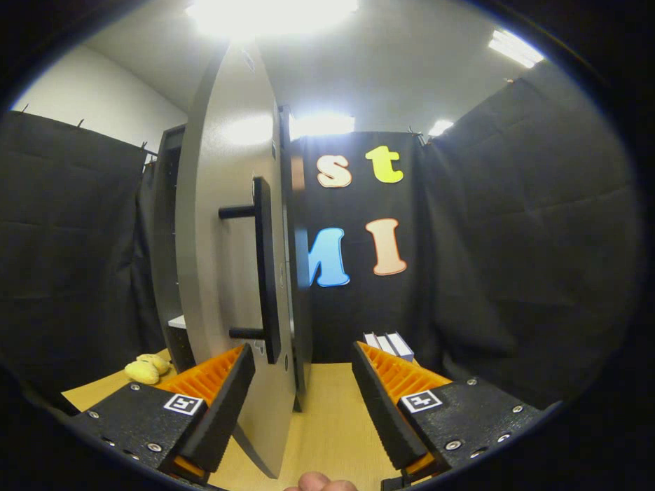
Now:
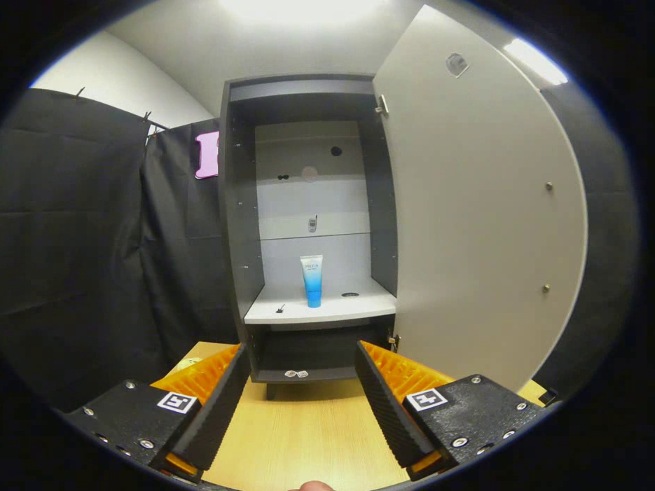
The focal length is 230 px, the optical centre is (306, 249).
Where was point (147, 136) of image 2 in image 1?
[144, 164]
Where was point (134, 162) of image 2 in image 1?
[131, 188]
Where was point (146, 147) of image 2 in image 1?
[142, 175]
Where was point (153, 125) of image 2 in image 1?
[149, 154]
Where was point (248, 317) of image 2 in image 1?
[172, 322]
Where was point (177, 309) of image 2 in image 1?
[157, 317]
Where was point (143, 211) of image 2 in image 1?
[136, 232]
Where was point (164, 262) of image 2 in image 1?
[149, 276]
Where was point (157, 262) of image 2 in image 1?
[143, 276]
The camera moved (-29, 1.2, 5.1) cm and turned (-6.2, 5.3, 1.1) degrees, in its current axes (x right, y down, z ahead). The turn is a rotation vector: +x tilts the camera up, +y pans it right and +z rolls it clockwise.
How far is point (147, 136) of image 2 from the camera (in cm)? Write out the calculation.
Same point in image 1: (144, 164)
Lens distortion: too large to triangulate
Estimated depth ≈ 96.0 cm
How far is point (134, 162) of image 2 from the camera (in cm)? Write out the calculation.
Same point in image 1: (131, 188)
Lens distortion: too large to triangulate
Estimated depth ≈ 86.9 cm
